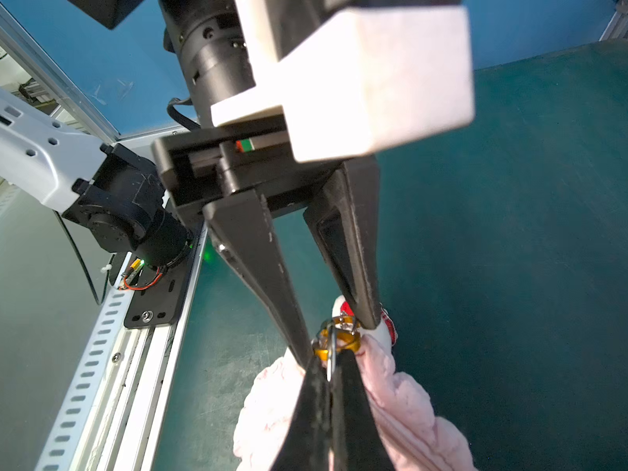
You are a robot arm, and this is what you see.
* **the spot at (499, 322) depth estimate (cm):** 26.1
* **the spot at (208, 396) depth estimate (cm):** 28.6
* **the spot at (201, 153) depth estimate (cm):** 11.1
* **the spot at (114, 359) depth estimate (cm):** 32.8
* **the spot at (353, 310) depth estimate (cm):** 13.3
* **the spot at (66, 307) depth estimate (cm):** 39.1
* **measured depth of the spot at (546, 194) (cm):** 31.9
